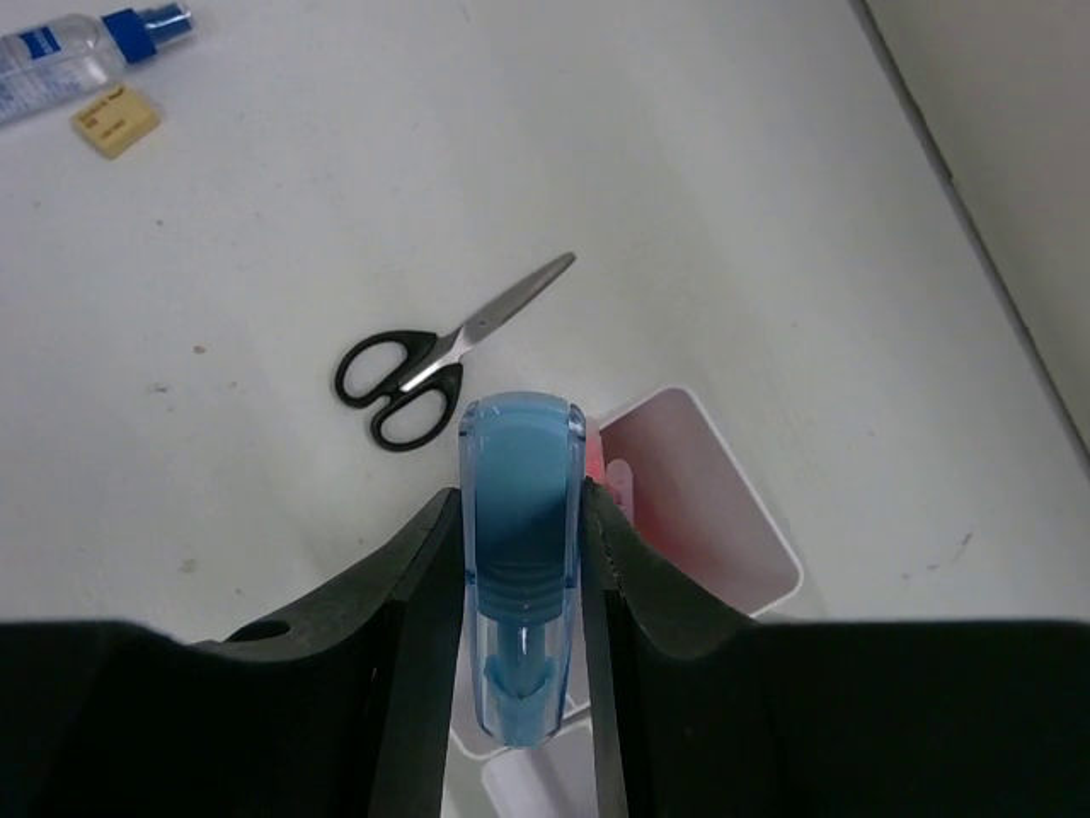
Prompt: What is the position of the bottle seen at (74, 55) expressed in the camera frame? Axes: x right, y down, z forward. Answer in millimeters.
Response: (-230, -173, 322)

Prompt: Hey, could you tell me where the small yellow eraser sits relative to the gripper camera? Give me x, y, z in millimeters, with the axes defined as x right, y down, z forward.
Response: (-217, -150, 337)

